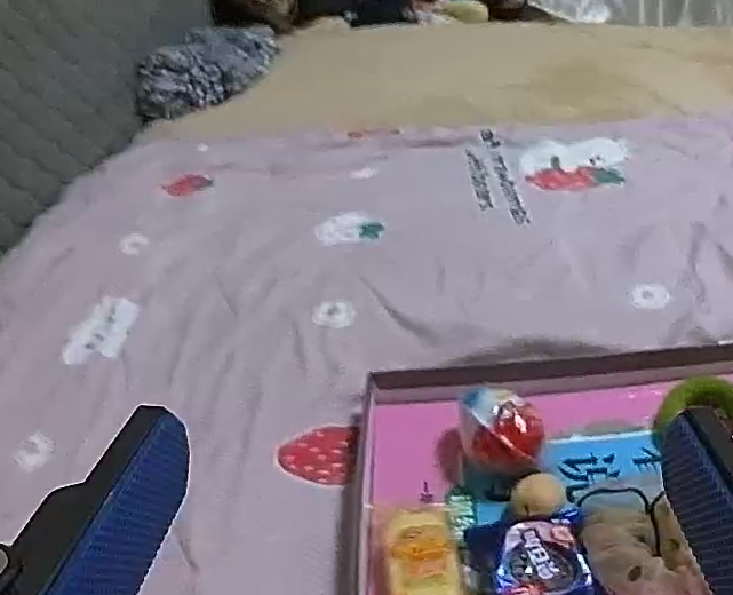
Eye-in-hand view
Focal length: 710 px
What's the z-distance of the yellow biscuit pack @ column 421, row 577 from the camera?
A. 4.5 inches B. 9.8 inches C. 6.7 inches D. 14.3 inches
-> D
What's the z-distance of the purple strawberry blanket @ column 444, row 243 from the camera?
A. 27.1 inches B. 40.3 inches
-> A
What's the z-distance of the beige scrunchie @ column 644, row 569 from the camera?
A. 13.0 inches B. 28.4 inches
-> A
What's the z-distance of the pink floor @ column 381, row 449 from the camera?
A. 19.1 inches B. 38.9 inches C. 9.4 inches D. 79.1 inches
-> A
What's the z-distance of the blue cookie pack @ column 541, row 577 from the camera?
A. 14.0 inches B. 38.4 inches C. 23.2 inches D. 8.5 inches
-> A
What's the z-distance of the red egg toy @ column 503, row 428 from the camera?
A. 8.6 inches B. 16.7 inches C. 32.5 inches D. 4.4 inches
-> B
